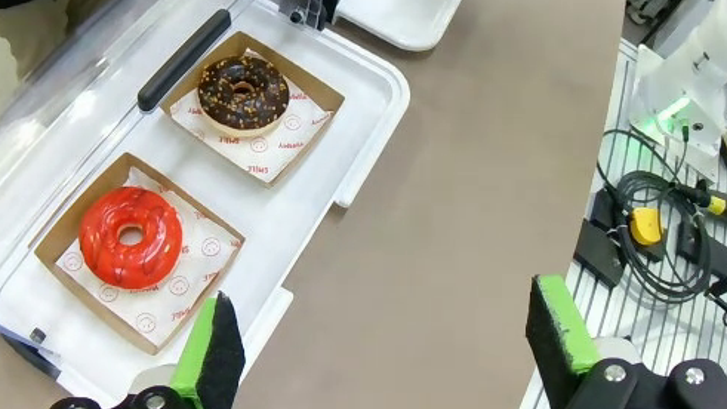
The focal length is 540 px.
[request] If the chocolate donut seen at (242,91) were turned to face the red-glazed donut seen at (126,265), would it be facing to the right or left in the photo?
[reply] Left
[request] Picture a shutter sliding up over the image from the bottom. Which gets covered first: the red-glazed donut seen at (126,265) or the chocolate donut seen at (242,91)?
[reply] The red-glazed donut
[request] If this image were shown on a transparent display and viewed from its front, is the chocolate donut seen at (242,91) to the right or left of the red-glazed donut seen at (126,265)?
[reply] Right
